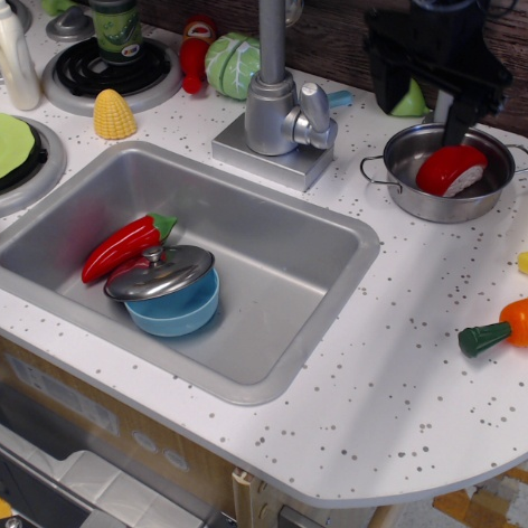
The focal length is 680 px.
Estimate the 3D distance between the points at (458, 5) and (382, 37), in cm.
7.6
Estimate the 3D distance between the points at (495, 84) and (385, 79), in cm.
7.7
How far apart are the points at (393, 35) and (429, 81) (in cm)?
3.7
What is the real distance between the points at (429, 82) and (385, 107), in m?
0.045
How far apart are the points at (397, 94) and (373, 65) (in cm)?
4.1
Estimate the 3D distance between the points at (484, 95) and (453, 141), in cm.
4.2
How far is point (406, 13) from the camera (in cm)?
42.6
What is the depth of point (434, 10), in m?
0.364
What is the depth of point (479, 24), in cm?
41.0
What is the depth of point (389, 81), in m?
0.451
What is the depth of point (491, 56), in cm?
40.4
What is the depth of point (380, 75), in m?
0.444
